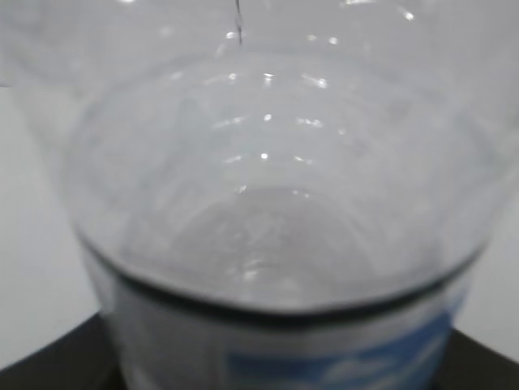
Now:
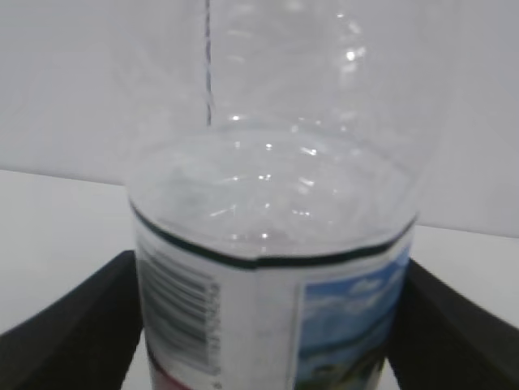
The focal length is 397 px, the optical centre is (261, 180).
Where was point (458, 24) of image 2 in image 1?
out of view
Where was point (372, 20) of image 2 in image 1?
out of view
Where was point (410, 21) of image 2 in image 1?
out of view
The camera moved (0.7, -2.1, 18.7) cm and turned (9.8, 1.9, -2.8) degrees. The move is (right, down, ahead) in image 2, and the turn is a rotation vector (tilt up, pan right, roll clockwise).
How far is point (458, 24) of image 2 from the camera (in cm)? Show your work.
In image 1: out of view, so can't triangulate
Depth ≈ 25.8 cm
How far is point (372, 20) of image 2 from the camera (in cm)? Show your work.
In image 1: out of view, so can't triangulate
Depth ≈ 26.7 cm
